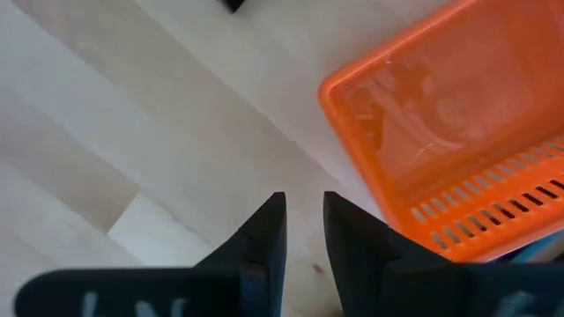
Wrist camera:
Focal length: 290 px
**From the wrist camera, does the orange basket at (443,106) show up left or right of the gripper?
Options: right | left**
right

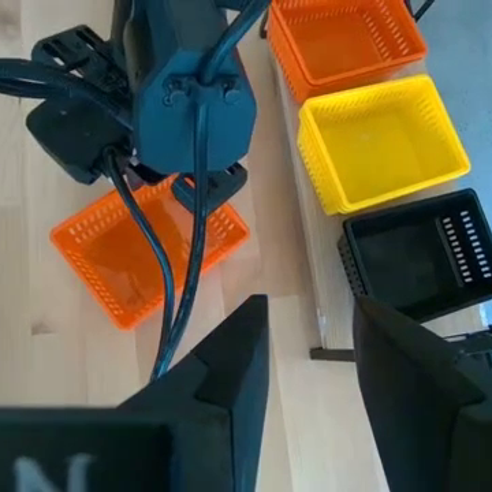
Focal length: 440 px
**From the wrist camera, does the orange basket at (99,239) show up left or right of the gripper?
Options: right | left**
left

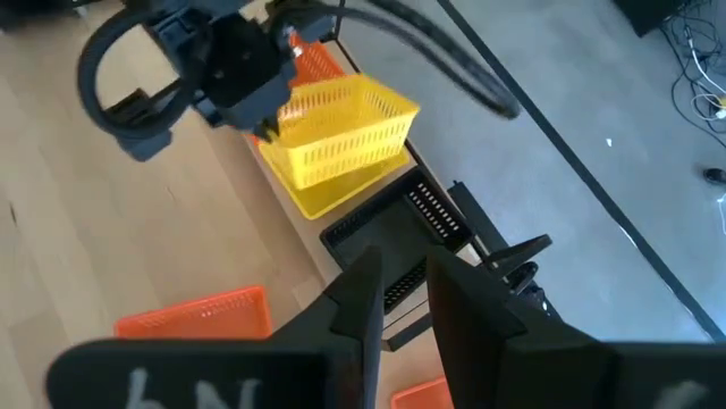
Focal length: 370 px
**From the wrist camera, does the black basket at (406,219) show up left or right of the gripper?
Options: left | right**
right

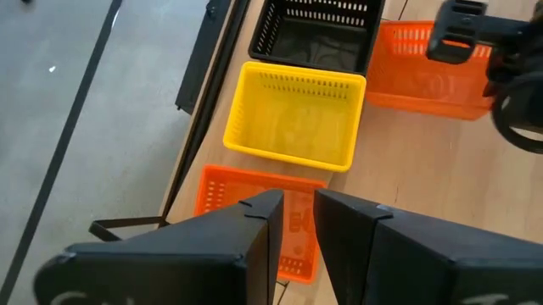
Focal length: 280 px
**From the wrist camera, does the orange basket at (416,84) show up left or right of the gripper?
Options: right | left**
right

